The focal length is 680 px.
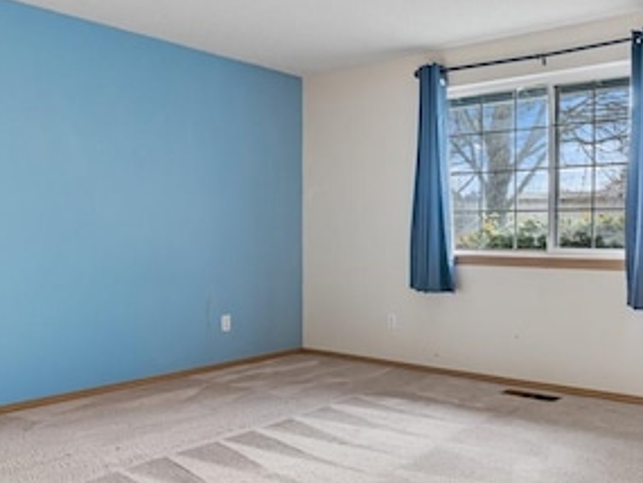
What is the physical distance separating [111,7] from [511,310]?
118 inches

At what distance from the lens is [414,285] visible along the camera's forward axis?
4.76 meters

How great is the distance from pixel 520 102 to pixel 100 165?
2701 millimetres

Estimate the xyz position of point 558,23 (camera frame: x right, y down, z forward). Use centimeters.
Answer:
(145, -134, 399)

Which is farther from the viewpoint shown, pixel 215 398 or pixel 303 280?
pixel 303 280

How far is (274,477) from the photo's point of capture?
2.89 m

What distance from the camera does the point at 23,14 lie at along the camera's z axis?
4226mm

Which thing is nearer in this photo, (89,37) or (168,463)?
(168,463)

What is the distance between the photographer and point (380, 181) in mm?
5181

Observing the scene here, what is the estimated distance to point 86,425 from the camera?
382cm

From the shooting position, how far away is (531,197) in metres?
4.34

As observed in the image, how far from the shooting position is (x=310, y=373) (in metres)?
4.92

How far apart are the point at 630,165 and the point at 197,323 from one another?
3143 millimetres

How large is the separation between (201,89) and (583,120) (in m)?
2.67

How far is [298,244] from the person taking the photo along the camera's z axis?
575 centimetres

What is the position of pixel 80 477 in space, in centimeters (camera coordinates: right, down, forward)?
(-95, 96, 303)

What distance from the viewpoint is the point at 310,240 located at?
5.73 metres

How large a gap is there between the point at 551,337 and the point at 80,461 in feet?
8.75

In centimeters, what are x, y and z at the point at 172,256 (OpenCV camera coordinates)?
(-97, 10, 494)

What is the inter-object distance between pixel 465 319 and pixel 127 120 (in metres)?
2.57

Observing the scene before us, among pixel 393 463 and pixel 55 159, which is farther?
pixel 55 159

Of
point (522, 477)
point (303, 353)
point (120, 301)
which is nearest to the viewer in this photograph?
point (522, 477)

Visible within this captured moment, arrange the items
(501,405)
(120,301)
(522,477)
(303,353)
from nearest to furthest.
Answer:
(522,477)
(501,405)
(120,301)
(303,353)
